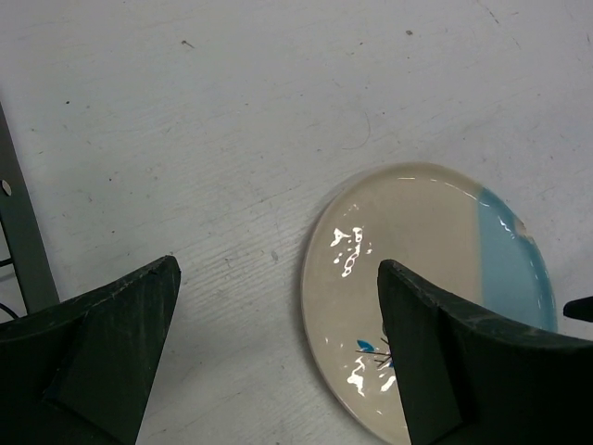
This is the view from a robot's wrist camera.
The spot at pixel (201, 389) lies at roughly 8.8 inches from the camera.
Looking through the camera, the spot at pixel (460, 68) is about 13.7 inches away.
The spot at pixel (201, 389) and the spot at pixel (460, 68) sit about 14.1 inches from each other.
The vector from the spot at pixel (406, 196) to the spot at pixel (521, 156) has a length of 5.4 inches.
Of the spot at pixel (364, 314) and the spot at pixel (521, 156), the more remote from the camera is the spot at pixel (521, 156).
